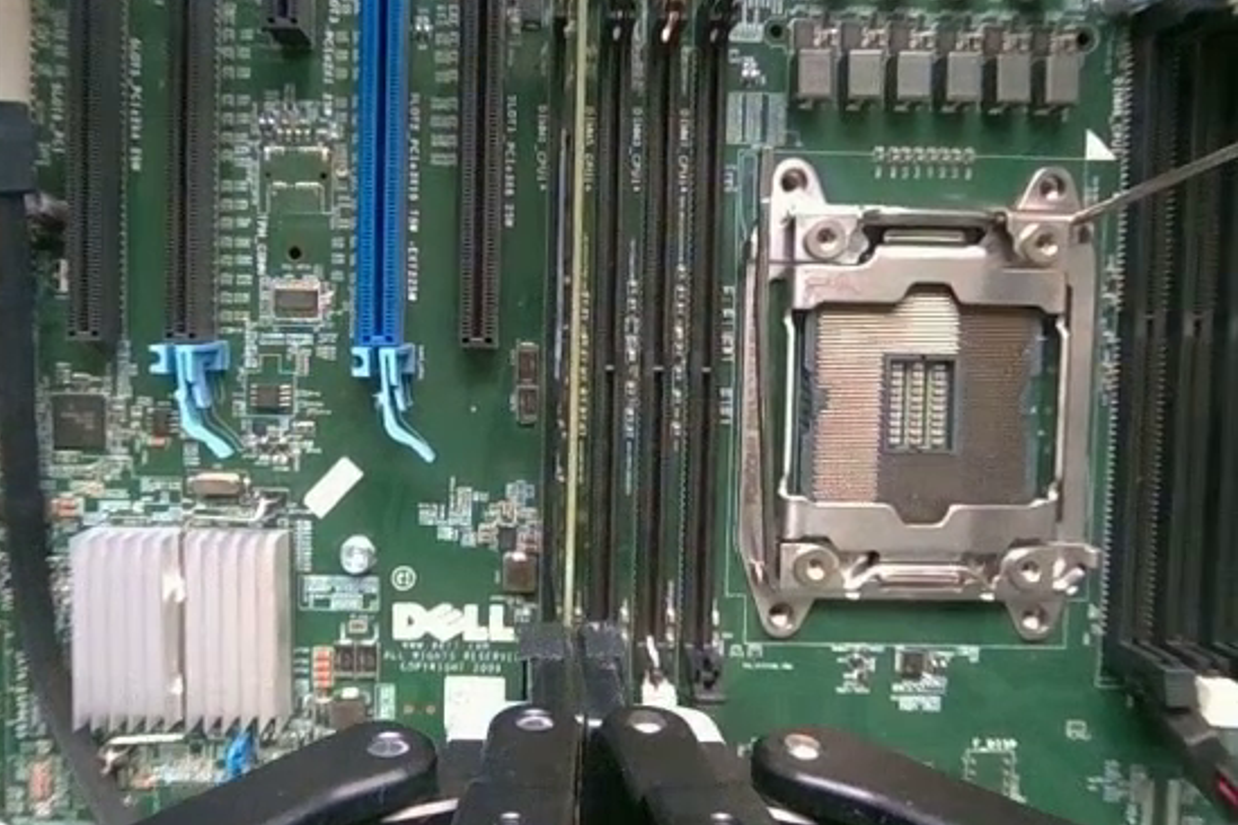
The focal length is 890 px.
Could you tell me the width of the silver-grey finned heatsink?
(A) 6.7 cm (B) 9.8 cm (C) 4.5 cm (D) 14.6 cm
=> (C) 4.5 cm
The green motherboard at (314, 143) and the silver-grey finned heatsink at (179, 627): distance?
(A) 7.4 cm (B) 10.8 cm
=> (B) 10.8 cm
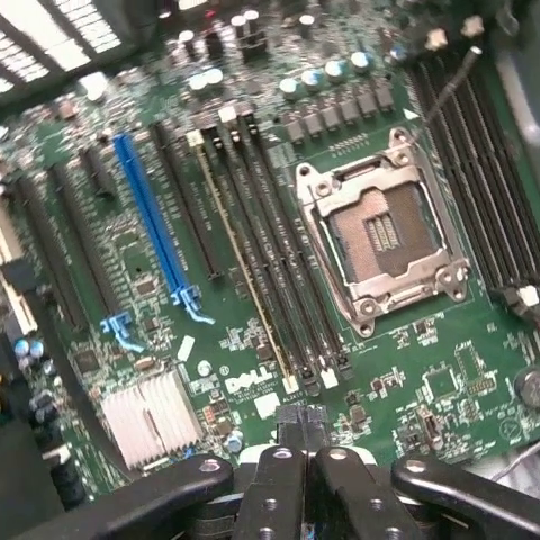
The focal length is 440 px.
Could you tell me the width of the silver heatsink?
(A) 4.5 cm (B) 2.7 cm (C) 7.3 cm (D) 1.7 cm
=> (A) 4.5 cm
The motherboard at (456, 359) and the silver heatsink at (151, 411): distance?
(A) 17.4 cm (B) 8.5 cm (C) 4.1 cm
=> (A) 17.4 cm
